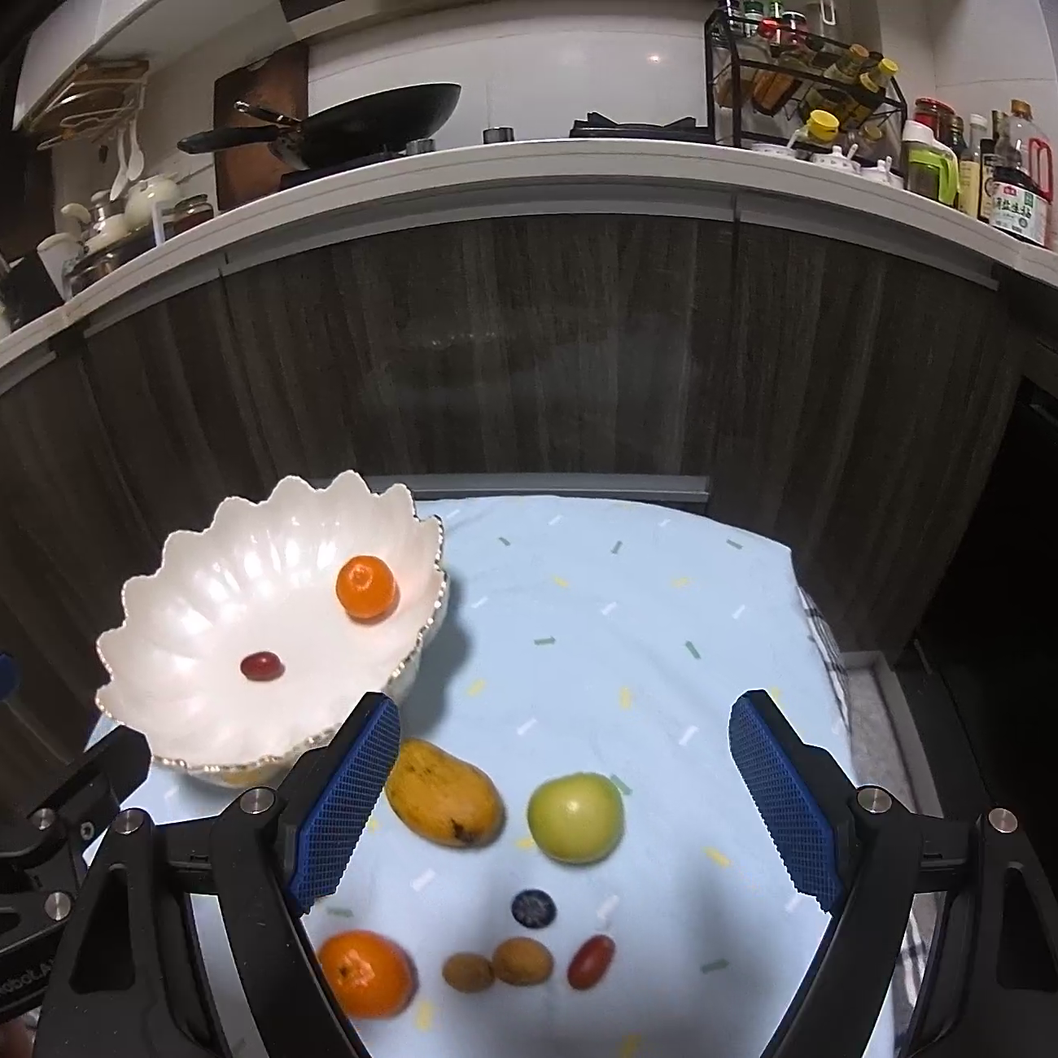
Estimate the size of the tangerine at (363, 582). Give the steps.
Actual size ≈ 5.1 cm
Edges: (351, 558), (383, 621)
Size in pixels = √((383 − 351)² + (621 − 558)²) = 71 px
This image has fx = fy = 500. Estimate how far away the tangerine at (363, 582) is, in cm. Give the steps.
Depth = focal length × actual size ÷ size in pixels = 500 × 5.1 ÷ 71 = 35.9 cm
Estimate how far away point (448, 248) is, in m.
0.429
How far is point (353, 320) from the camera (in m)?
0.480
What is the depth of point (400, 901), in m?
0.207
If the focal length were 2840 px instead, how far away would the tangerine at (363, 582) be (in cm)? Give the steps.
Depth = focal length × actual size ÷ size in pixels = 2840 × 5.1 ÷ 71 = 204.0 cm
